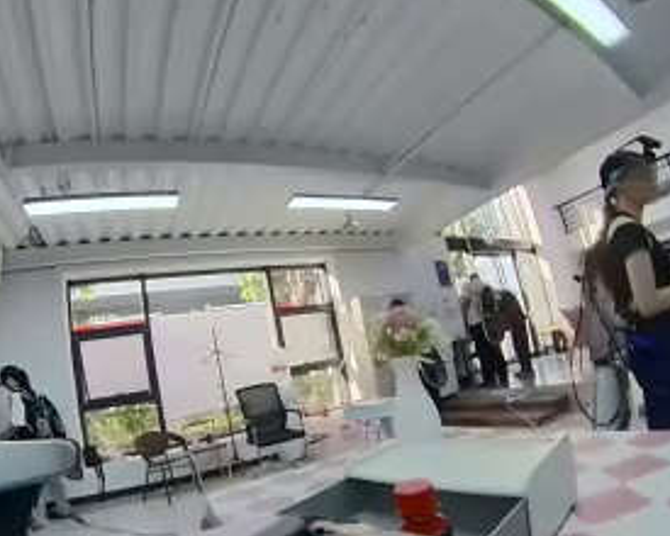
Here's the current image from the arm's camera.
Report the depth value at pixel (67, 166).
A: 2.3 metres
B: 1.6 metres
A
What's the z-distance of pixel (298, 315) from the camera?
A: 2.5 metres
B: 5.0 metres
B
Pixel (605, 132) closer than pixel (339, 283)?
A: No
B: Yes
B
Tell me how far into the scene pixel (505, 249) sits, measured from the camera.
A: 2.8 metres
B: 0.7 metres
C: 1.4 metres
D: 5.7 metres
D
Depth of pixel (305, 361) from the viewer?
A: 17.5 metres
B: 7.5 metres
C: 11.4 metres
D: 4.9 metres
D
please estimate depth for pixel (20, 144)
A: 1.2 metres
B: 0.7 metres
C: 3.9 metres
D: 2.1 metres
D
